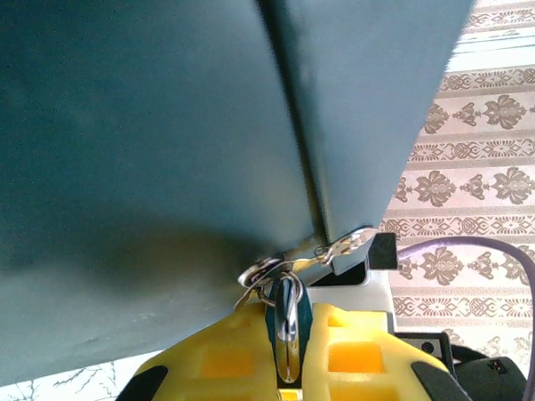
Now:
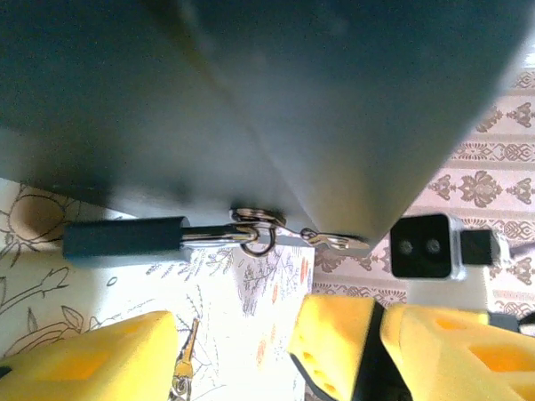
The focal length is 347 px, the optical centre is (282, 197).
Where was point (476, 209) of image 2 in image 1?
[434, 208]
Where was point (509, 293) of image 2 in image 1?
[473, 289]
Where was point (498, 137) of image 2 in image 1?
[447, 137]
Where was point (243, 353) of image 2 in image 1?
hidden
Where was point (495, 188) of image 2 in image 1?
[449, 187]
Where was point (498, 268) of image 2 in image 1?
[460, 265]
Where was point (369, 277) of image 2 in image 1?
hidden
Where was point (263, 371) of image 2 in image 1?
hidden
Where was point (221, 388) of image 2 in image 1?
hidden
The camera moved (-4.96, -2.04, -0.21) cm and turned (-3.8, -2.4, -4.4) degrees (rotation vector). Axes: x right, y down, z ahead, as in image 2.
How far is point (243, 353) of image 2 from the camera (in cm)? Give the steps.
Same point in image 1: hidden, so can't triangulate
Depth by eye ≈ 23.4 cm
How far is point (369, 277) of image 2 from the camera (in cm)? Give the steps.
Same point in image 1: hidden, so can't triangulate
Depth by eye ≈ 64.6 cm
